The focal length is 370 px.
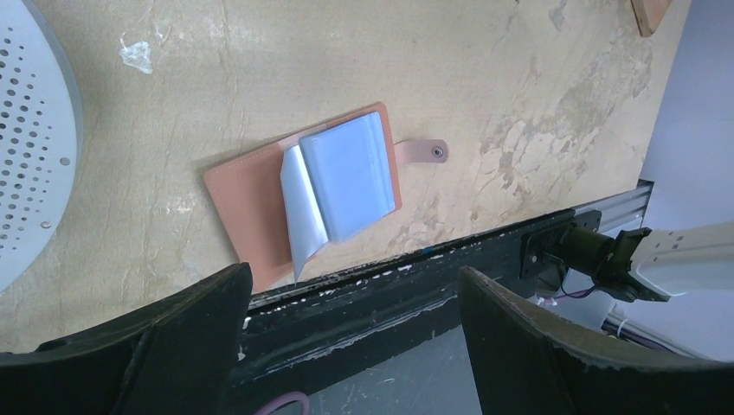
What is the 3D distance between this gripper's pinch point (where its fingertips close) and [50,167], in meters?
0.137

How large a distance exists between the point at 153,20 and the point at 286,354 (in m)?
0.277

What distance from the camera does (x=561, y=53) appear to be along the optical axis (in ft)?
1.435

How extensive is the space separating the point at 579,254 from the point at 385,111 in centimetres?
36.9

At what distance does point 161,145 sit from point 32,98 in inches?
3.49

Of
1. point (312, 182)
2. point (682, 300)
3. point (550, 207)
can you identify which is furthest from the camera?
point (682, 300)

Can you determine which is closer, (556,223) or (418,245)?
(418,245)

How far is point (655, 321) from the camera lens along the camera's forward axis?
0.745 m

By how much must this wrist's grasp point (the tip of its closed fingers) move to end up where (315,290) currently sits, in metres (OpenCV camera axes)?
(-0.044, 0.048, 0.192)

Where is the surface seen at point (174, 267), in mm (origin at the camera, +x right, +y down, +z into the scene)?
(-142, 41, 264)

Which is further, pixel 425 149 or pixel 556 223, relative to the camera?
pixel 556 223

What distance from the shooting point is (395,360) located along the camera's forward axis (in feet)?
1.395

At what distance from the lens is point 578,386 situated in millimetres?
64

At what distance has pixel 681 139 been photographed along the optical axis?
0.650m

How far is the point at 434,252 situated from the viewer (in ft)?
1.385

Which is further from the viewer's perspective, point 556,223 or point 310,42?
point 556,223

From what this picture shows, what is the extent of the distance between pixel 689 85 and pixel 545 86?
0.385 meters

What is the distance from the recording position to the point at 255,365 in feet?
1.062

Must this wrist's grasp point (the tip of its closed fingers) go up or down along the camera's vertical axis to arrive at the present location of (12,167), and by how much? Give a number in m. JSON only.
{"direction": "up", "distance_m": 0.042}

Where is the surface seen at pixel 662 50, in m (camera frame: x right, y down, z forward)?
(0.457, -0.253, 0.580)

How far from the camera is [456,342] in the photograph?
0.487 m

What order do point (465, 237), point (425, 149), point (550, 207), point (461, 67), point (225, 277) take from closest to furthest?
point (225, 277)
point (425, 149)
point (461, 67)
point (465, 237)
point (550, 207)

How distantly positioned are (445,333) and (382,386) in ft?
0.336

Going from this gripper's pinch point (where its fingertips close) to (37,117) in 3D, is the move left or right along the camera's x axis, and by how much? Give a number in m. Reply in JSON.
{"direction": "left", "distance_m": 0.129}

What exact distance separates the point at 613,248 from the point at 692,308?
0.375 metres

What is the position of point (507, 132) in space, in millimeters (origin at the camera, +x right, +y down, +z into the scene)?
(155, -90, 426)

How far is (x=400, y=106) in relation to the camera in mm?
331
